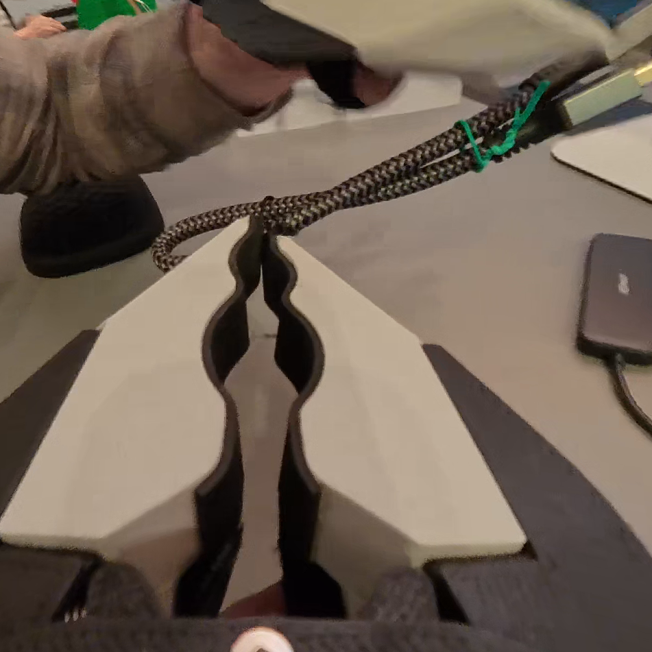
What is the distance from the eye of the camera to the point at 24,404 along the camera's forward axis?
7.7 cm

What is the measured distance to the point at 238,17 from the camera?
0.533 feet

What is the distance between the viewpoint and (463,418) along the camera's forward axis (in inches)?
3.33

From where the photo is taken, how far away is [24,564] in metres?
0.060

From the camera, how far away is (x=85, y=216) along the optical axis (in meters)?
0.478

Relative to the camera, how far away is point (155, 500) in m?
0.068

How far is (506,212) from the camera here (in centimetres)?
45.8
